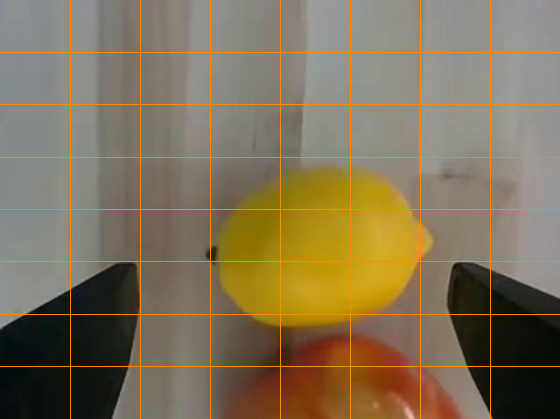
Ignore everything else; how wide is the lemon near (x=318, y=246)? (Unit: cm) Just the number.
6.2
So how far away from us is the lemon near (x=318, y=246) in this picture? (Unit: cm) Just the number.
15.1
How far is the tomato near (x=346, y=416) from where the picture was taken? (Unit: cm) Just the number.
14.3
